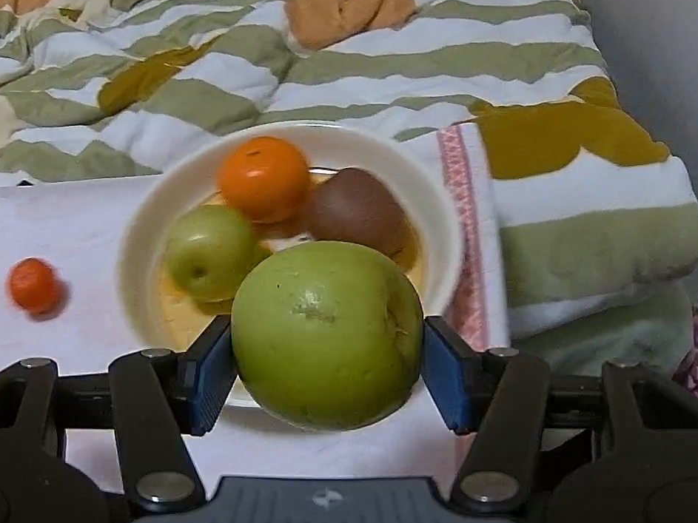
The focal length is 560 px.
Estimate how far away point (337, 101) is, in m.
0.767
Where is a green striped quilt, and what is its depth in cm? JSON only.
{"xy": [114, 63], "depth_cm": 87.6}
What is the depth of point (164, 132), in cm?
68.4
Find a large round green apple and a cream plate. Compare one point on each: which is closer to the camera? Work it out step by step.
Large round green apple: pixel (327, 320), depth: about 11.4 cm
Cream plate: pixel (331, 146), depth: about 37.4 cm
Comparison: 11.4 < 37.4
Closer: large round green apple
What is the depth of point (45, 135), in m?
0.786
